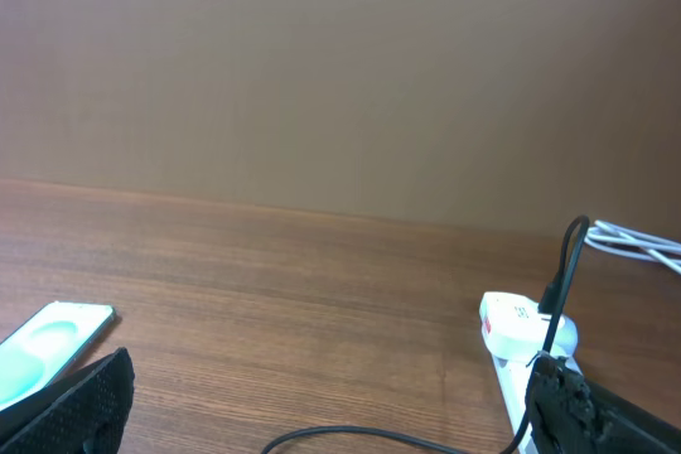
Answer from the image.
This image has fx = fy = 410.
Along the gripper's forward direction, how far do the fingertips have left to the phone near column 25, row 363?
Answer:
That'd be 17.2 cm.
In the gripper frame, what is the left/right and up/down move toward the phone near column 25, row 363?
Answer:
It's 24.2 cm left and 16.0 cm down in the gripper's frame.
